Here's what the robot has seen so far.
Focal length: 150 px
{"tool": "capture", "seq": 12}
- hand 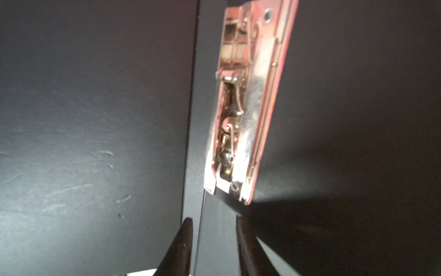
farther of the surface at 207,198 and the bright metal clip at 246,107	the surface at 207,198
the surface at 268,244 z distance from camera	3.6 in
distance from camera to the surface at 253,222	3.8 in
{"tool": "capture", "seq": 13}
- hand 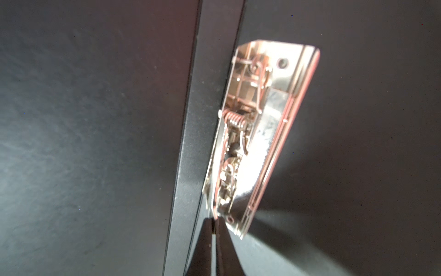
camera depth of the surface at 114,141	3.0 in
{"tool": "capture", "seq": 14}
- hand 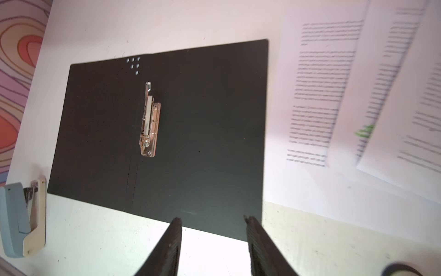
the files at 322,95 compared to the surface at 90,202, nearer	the files at 322,95
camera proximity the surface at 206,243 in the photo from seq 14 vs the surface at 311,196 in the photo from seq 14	the surface at 311,196 in the photo from seq 14
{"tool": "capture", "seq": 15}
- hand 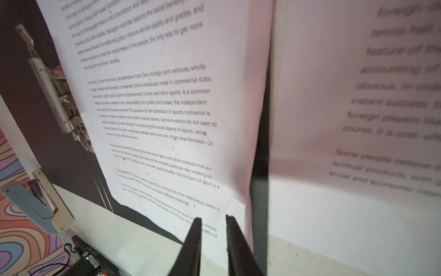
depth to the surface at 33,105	9.8 in
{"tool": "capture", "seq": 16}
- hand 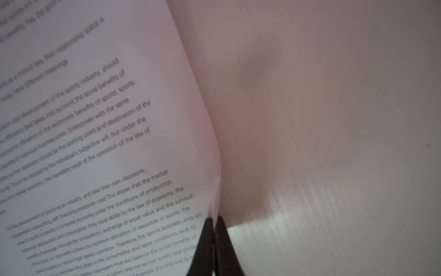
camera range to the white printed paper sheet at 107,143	3.5 in
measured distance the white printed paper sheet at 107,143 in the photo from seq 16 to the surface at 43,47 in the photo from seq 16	2.3 in
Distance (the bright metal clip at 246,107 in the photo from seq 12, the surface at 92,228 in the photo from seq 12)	5.8 in
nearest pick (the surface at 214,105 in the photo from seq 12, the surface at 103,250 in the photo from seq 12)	the surface at 214,105 in the photo from seq 12
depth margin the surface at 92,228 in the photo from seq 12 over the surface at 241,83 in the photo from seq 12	1.3 in
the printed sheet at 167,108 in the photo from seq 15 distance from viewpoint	4.7 in
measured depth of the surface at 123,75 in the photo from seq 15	5.1 in
